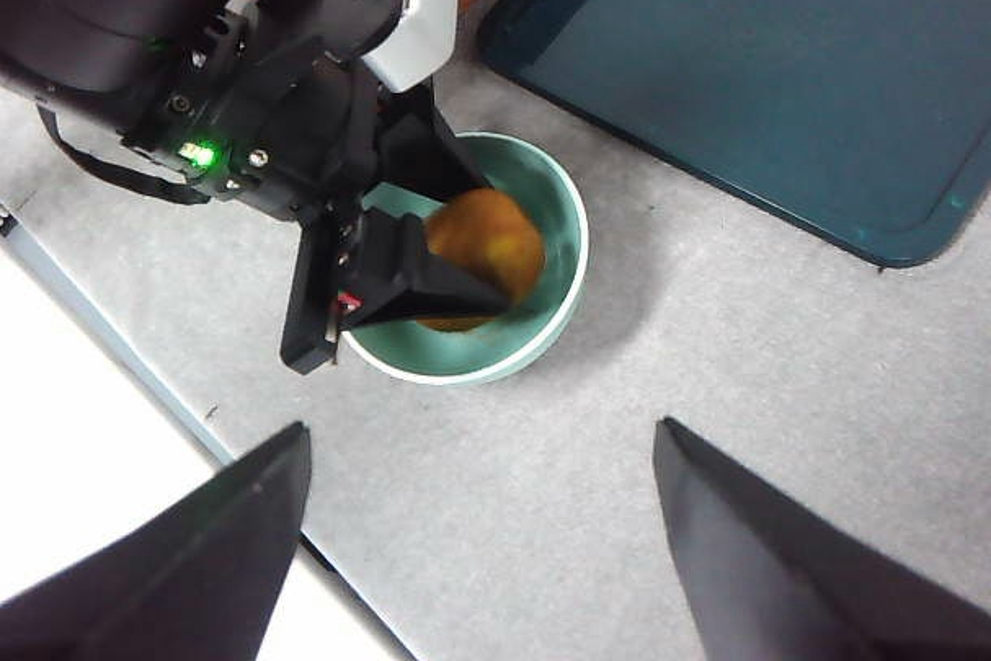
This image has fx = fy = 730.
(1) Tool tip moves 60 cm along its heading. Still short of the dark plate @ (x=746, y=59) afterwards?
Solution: no
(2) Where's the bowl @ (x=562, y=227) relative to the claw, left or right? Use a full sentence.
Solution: The lateral correction needed for the bowl @ (x=562, y=227) is to the right.
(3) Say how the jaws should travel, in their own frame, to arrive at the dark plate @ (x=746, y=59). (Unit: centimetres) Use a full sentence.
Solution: Measured from the fingertips in the tool frame, the dark plate @ (x=746, y=59) lies 13.5 cm right, 3.4 cm up and 28.7 cm forward.
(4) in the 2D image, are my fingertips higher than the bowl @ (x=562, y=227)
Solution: No.
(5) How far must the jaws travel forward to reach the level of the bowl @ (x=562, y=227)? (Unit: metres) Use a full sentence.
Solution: Measured along the approach axis, the fingertips are short of the bowl @ (x=562, y=227) by 0.223 m.
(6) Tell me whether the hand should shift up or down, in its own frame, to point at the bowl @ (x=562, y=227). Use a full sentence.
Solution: For pointing at the bowl @ (x=562, y=227), the required vertical shift in the gripper's frame is down.
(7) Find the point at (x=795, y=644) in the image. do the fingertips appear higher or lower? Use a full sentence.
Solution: The fingertips are higher in the image.
